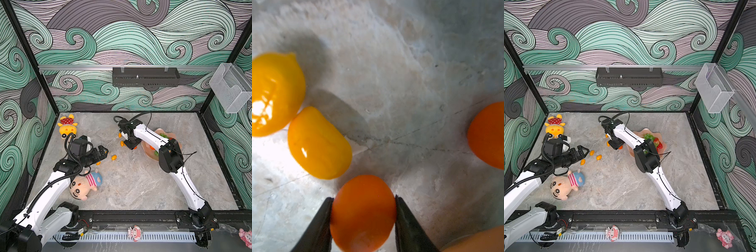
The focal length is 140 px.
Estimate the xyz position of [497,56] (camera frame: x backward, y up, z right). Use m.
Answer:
(-0.100, 0.042, 0.075)

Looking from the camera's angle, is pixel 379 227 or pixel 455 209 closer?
pixel 379 227

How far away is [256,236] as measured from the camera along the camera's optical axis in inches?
3.71

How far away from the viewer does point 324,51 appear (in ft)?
0.222

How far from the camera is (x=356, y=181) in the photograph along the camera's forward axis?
86 mm

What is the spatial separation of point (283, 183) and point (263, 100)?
6.1cm

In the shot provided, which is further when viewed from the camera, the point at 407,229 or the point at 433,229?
the point at 433,229

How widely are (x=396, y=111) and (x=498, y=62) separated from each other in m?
0.073

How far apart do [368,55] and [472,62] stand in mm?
66

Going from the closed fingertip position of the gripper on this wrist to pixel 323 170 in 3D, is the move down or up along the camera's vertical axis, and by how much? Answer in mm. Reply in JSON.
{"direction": "up", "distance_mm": 28}

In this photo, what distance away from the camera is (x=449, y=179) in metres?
0.132

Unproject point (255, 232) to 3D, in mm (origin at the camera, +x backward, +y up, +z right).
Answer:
(-93, -72, -89)

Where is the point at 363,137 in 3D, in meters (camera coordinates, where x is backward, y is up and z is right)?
(-0.092, -0.007, -0.010)

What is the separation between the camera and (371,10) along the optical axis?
0.068 meters

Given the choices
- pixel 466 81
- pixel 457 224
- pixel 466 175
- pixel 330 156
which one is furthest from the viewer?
pixel 457 224

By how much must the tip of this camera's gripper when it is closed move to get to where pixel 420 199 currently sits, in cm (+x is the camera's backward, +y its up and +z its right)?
(-3.6, -1.1, 4.8)

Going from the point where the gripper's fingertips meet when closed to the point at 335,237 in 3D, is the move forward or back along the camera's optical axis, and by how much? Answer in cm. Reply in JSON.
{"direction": "back", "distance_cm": 2.1}

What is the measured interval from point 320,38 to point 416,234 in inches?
3.83

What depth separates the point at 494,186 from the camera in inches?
6.13

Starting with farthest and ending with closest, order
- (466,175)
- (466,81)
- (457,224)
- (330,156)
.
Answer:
(457,224), (466,175), (466,81), (330,156)

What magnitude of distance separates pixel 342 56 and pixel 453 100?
0.077 meters

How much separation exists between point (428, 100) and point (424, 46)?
0.100 feet

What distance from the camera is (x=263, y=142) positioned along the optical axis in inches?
2.89

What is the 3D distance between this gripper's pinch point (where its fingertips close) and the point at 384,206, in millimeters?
22

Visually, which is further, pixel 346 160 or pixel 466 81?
pixel 466 81

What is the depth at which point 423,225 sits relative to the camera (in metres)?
0.147

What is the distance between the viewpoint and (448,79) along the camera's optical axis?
95mm
